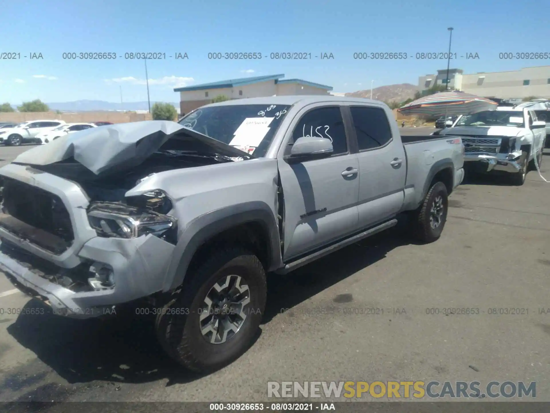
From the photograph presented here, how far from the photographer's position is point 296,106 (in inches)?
157

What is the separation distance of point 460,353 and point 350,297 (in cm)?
126

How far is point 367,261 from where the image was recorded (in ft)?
18.0

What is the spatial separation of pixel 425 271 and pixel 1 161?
57.4ft

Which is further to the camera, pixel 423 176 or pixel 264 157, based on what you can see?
pixel 423 176

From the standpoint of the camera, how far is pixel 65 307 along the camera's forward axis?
2.61 meters

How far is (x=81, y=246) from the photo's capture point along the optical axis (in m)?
2.67

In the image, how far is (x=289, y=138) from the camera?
3.77 metres

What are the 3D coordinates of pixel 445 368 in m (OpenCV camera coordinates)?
(1.30, 1.24, 3.26)

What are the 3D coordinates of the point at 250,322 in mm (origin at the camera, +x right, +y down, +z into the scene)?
(-197, 918, 3398)

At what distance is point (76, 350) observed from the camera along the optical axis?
3.41 m

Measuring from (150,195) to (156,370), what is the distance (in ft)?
4.60

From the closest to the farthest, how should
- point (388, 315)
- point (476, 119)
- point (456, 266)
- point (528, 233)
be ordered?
point (388, 315), point (456, 266), point (528, 233), point (476, 119)

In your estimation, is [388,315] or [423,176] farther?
[423,176]

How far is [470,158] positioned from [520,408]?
8.48 meters

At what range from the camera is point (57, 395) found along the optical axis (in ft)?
9.53

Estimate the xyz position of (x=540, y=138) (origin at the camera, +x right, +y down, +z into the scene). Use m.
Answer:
(7.95, -2.04, 12.80)

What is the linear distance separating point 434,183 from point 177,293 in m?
4.36

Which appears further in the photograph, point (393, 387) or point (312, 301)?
point (312, 301)

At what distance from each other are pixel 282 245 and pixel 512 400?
6.52 ft

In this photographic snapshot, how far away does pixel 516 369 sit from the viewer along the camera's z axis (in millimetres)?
3244

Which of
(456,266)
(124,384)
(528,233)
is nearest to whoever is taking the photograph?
(124,384)

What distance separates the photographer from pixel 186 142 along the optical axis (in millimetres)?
3535
